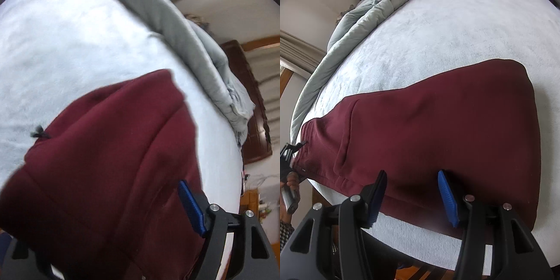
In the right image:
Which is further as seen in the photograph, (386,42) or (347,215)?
(386,42)

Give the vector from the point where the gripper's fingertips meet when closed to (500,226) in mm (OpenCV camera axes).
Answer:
(54, 11, -75)

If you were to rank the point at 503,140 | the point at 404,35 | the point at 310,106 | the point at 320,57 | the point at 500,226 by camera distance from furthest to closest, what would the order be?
1. the point at 320,57
2. the point at 310,106
3. the point at 404,35
4. the point at 503,140
5. the point at 500,226

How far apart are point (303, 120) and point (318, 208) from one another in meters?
0.90

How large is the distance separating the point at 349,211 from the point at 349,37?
87.8 centimetres

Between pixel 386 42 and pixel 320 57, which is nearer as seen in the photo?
pixel 386 42

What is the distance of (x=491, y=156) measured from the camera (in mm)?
113

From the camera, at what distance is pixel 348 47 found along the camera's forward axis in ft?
1.84

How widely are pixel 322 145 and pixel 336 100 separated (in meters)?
0.28

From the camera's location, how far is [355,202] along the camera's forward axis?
0.07m

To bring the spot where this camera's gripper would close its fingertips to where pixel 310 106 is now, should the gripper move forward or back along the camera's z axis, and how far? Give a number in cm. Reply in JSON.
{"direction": "forward", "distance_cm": 49.4}

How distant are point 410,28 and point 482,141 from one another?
0.48m

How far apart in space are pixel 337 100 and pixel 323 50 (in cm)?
125.3

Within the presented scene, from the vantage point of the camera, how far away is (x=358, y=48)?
53.8 centimetres

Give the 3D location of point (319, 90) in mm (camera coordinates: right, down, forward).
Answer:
(-633, -321, 618)

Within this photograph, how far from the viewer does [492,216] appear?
0.06 metres

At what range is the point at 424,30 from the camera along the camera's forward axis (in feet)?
0.99

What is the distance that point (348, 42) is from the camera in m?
0.54

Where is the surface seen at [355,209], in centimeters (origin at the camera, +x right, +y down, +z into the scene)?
(-3.9, 4.3, 6.6)

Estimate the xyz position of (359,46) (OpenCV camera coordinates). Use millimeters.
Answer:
(-335, -537, 555)

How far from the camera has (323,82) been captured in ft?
2.00

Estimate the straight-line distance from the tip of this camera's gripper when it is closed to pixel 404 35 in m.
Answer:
0.46

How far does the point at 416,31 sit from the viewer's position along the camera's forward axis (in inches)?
12.66

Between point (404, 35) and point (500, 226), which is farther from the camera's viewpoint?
point (404, 35)

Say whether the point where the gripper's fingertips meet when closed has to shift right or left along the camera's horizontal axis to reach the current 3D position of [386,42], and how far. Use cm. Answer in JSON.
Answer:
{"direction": "left", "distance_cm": 11.9}

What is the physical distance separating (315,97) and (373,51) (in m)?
0.53

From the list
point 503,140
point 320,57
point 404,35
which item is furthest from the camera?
point 320,57
